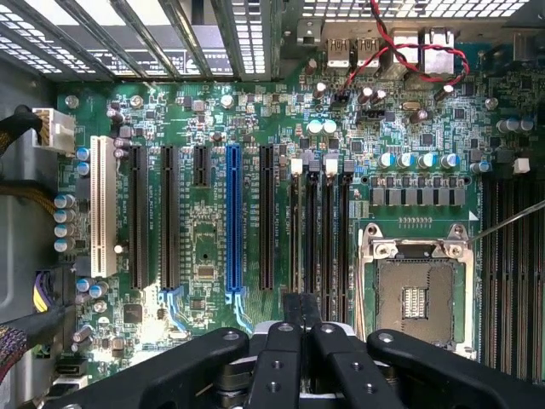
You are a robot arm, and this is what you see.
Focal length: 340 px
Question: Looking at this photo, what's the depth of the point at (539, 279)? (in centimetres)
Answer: ~21.4 cm

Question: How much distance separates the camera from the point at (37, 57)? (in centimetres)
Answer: ~17.8 cm

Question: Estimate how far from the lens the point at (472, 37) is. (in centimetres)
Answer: ~19.3 cm

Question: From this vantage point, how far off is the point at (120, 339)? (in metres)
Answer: ~0.212 m

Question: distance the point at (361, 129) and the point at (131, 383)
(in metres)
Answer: ~0.186 m

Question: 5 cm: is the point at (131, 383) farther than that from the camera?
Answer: yes

